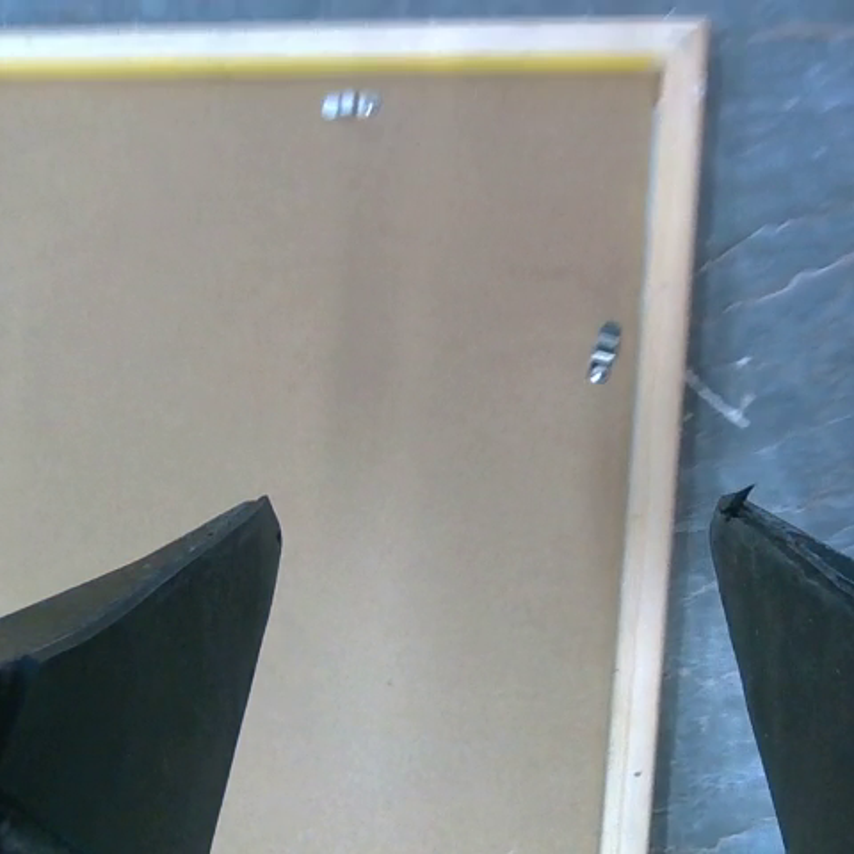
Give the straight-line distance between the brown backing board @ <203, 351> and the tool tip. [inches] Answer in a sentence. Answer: From the fingertips, the distance to the brown backing board @ <203, 351> comes to 8.7 inches.
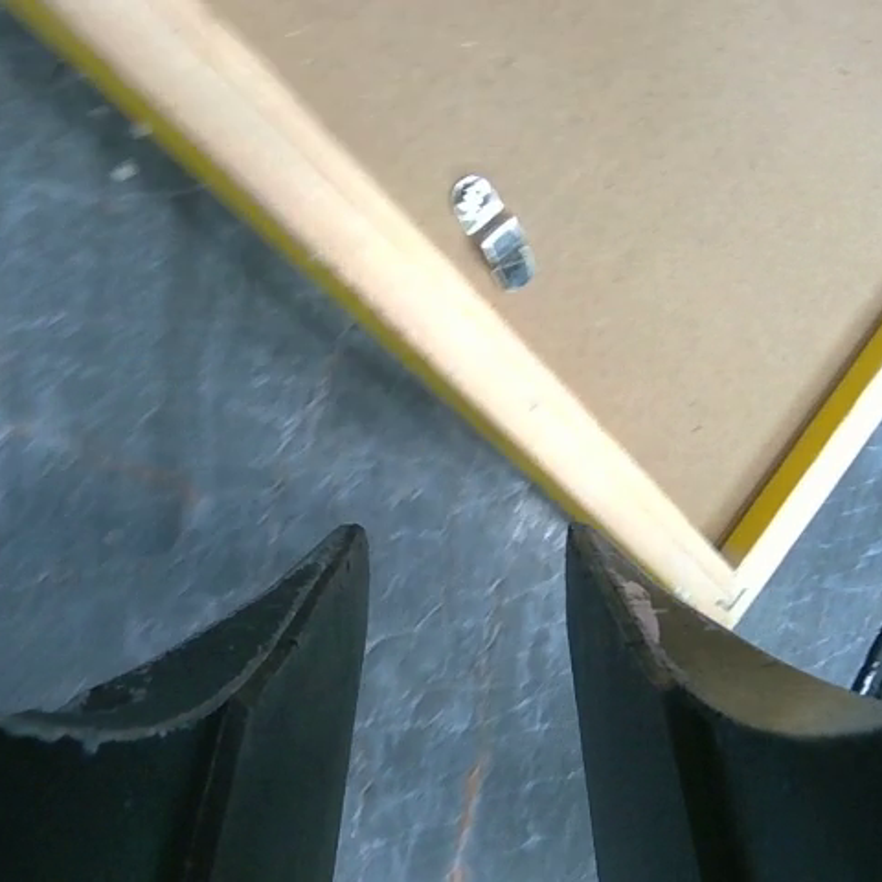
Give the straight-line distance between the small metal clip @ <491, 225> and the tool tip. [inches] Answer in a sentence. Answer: From the fingertips, the distance to the small metal clip @ <491, 225> comes to 2.3 inches.
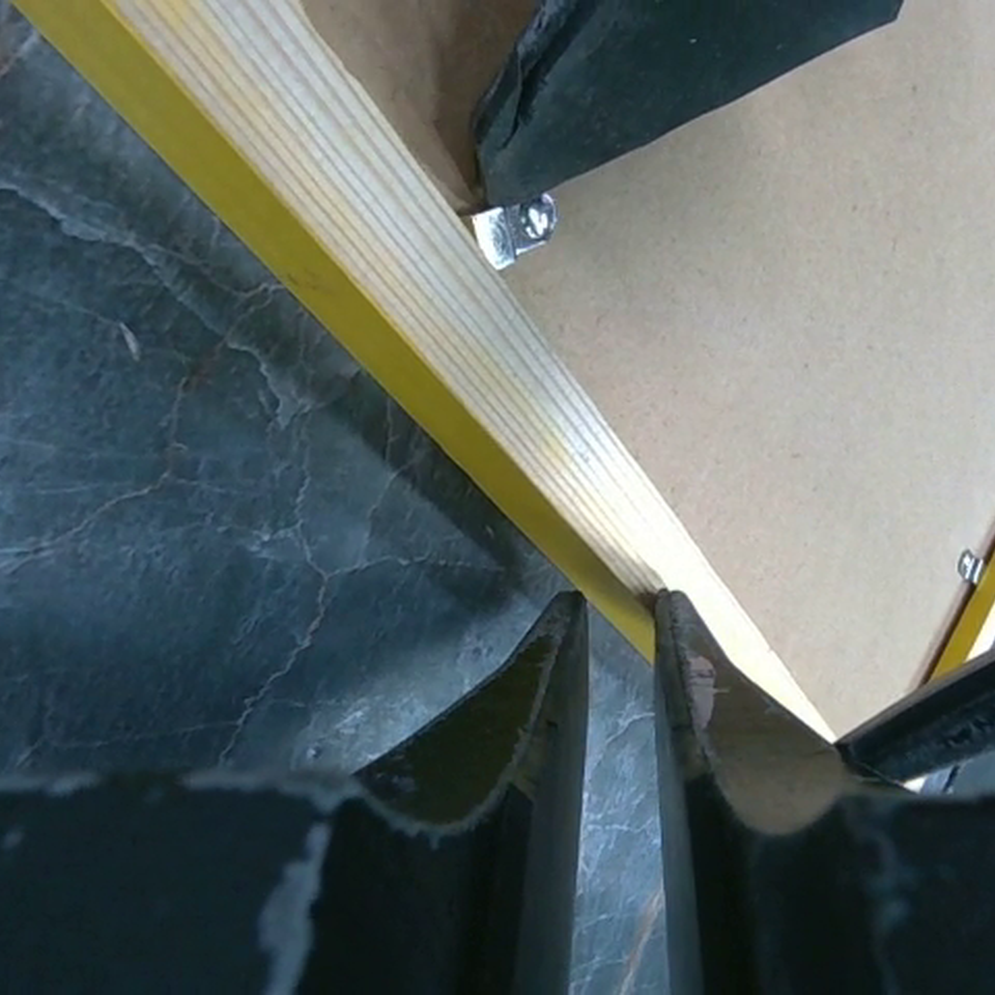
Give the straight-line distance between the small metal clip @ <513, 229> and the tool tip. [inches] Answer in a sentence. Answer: From the fingertips, the distance to the small metal clip @ <513, 229> comes to 2.5 inches.
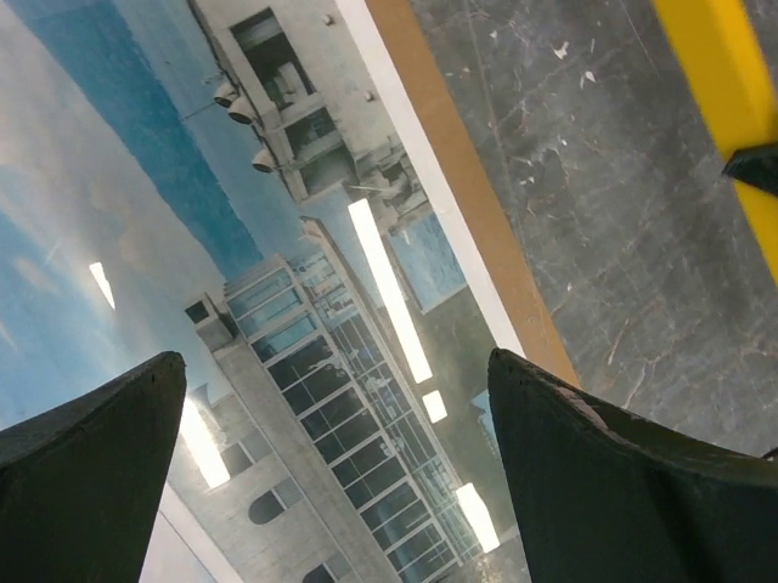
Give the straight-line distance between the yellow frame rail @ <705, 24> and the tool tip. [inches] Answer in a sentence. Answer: From the fingertips, the distance to the yellow frame rail @ <705, 24> comes to 8.7 inches.
